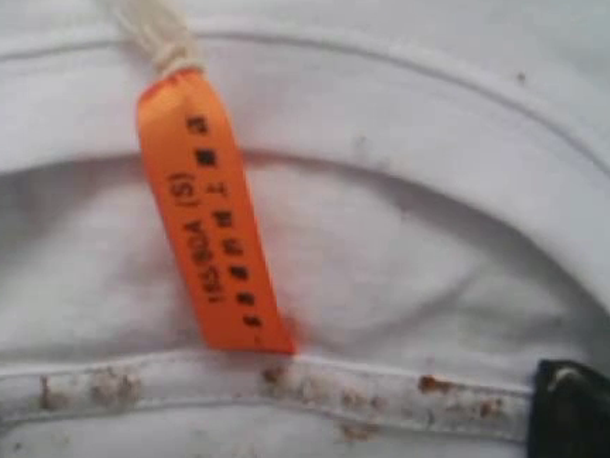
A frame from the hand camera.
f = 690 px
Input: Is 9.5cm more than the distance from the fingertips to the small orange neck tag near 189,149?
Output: Yep
